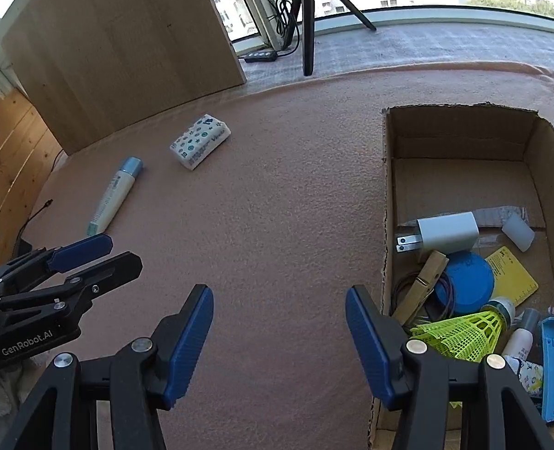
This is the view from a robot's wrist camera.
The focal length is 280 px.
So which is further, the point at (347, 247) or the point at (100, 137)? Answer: The point at (100, 137).
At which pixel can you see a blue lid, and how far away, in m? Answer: (468, 280), 0.168 m
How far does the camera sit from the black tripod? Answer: 0.337 m.
